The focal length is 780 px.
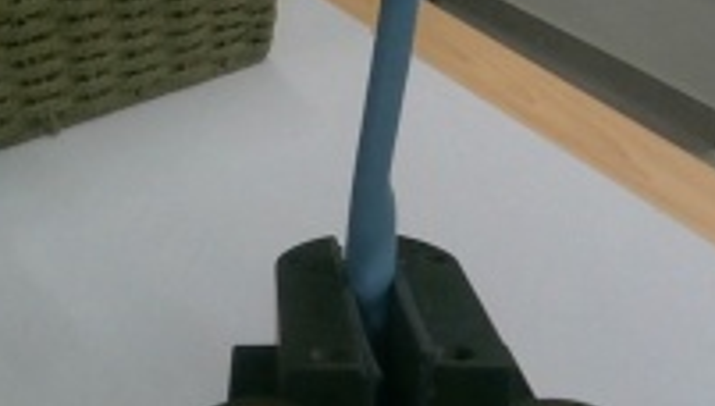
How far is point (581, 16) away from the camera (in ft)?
5.996

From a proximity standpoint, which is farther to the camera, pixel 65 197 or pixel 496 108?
pixel 496 108

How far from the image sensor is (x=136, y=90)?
38.5 centimetres

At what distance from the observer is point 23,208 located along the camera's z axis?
0.319 metres

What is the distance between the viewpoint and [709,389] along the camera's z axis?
31.9 centimetres

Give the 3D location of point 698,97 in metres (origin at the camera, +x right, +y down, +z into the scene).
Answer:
(0.729, -0.221, 1.760)

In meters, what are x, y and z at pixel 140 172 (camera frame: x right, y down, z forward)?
(-0.100, -0.014, 0.351)

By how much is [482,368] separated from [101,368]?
221mm

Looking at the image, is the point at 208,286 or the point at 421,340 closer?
the point at 421,340

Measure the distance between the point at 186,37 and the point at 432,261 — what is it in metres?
0.312

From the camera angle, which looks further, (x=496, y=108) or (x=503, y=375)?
(x=496, y=108)

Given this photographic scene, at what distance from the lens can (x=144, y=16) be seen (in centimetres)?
36.7

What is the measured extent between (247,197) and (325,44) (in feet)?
0.487

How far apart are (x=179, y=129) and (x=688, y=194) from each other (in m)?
0.287

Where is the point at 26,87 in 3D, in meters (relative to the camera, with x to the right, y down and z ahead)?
(-0.149, -0.052, 0.340)

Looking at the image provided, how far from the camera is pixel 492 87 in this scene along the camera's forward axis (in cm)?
50.7

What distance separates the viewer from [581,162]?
0.424 m

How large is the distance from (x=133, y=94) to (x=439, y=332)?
33.0 centimetres

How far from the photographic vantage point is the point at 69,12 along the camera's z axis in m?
0.338

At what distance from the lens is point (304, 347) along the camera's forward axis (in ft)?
0.270

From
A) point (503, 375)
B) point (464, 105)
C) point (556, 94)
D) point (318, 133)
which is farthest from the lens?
point (556, 94)

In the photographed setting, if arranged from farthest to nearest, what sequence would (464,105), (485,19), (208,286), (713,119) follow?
(485,19), (713,119), (464,105), (208,286)

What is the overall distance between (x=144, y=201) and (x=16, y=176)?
0.058 meters
